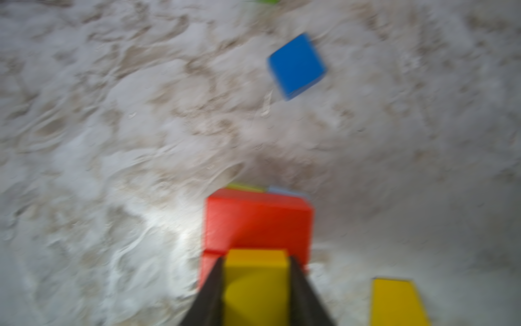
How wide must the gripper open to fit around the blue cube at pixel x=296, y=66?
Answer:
approximately 0.032 metres
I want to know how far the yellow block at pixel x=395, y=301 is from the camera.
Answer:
approximately 0.130 metres
